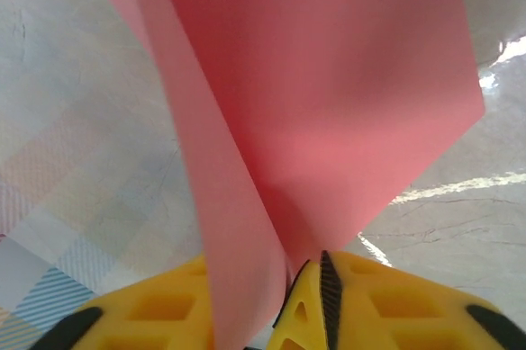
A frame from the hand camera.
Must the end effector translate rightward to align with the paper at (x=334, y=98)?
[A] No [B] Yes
[B]

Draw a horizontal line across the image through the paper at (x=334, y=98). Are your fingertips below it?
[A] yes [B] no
[A]

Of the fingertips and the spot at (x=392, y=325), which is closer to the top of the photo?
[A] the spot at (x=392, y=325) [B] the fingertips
[B]

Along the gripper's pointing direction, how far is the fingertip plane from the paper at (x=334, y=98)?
26mm

